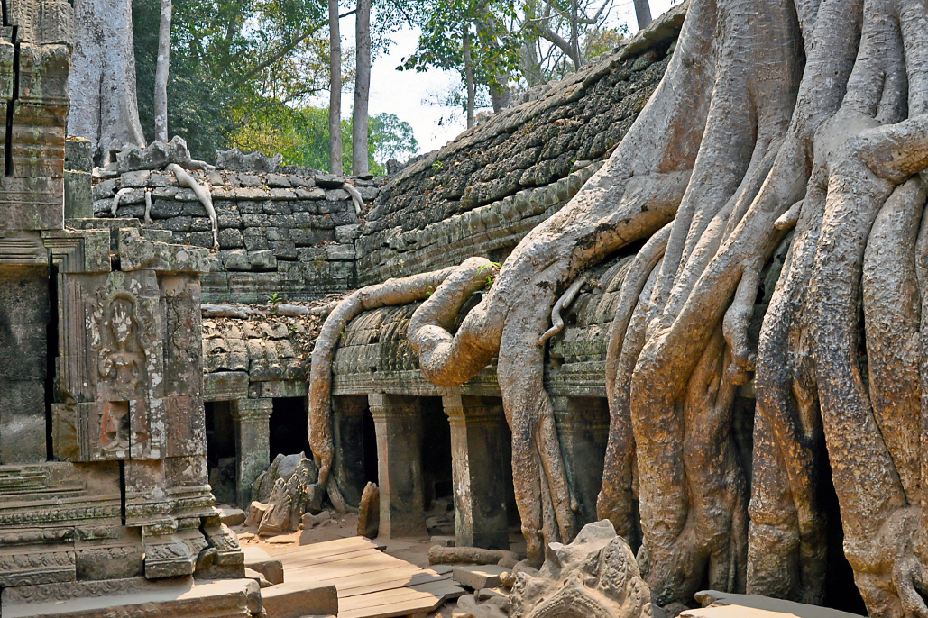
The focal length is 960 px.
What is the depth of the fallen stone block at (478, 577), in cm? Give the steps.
Edges: (452, 569), (505, 569)
Physical span ≈ 37.3 cm
Apparent span = 505 - 452 = 53 px
Distance = focal length × physical span / apparent span = 960 × 37.3 / 53 = 675.6 cm
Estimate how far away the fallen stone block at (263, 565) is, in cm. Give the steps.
Edges: (242, 550), (283, 576)
Physical span ≈ 30.1 cm
Apparent span = √((283 - 242)² + (576 - 550)²) = 49 px
Distance = focal length × physical span / apparent span = 960 × 30.1 / 49 = 589.7 cm
